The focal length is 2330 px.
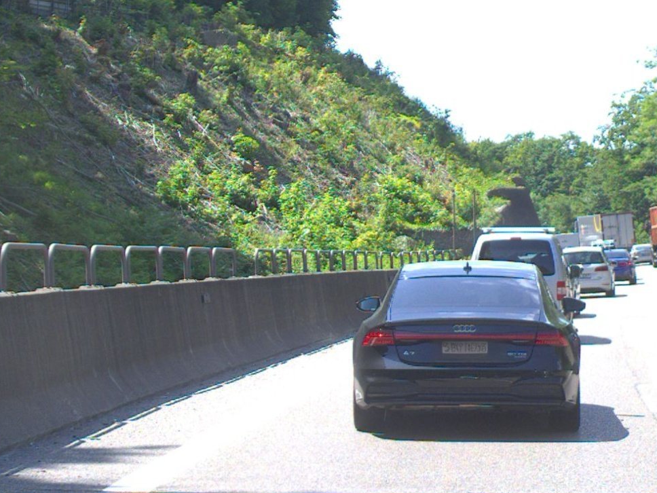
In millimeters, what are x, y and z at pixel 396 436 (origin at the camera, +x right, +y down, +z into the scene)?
(549, 1529, 18783)

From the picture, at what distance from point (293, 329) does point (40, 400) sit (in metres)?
15.7

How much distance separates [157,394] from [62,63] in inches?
2257

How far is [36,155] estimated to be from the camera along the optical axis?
215 feet

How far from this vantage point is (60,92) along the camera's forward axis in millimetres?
76705

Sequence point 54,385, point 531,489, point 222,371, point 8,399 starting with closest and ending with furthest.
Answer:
point 531,489, point 8,399, point 54,385, point 222,371

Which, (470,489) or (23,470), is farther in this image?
(23,470)

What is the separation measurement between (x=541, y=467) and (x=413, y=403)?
1.99m

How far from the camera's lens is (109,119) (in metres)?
76.8

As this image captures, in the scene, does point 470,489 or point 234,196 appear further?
point 234,196

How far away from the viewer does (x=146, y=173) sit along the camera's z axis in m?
73.0

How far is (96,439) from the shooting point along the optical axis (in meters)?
18.3

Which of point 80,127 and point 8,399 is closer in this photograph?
point 8,399

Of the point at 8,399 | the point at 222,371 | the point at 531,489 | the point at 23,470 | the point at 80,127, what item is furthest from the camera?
the point at 80,127

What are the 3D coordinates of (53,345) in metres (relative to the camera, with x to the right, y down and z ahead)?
(-2.24, 0.80, 19.04)

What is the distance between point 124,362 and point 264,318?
9334mm

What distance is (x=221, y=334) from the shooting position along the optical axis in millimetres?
27768

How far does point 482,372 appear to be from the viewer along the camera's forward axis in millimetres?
18049

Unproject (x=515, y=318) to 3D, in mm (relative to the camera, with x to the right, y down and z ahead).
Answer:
(1454, 558, 18062)

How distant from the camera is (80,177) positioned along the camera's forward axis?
6725 centimetres

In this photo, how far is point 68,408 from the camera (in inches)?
744

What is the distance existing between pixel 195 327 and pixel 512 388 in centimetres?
882

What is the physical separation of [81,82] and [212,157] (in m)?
10.6
